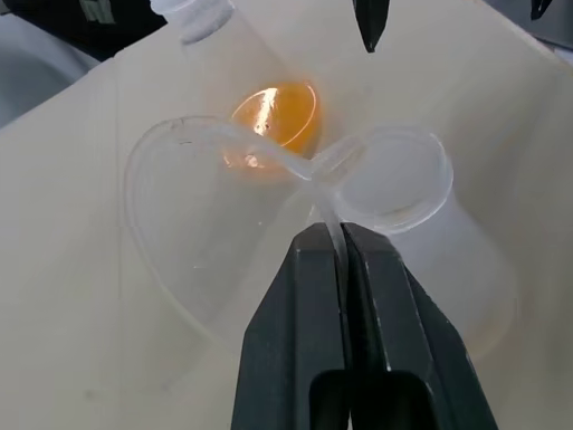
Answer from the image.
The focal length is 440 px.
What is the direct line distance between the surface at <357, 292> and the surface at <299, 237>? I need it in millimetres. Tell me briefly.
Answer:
Measured in 3D, the distance from the surface at <357, 292> to the surface at <299, 237> is 16 mm.
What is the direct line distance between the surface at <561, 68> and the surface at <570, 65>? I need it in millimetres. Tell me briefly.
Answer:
Measured in 3D, the distance from the surface at <561, 68> to the surface at <570, 65> is 6 mm.
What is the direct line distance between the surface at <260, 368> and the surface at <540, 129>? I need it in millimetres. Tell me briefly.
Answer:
Measured in 3D, the distance from the surface at <260, 368> to the surface at <540, 129> is 289 mm.
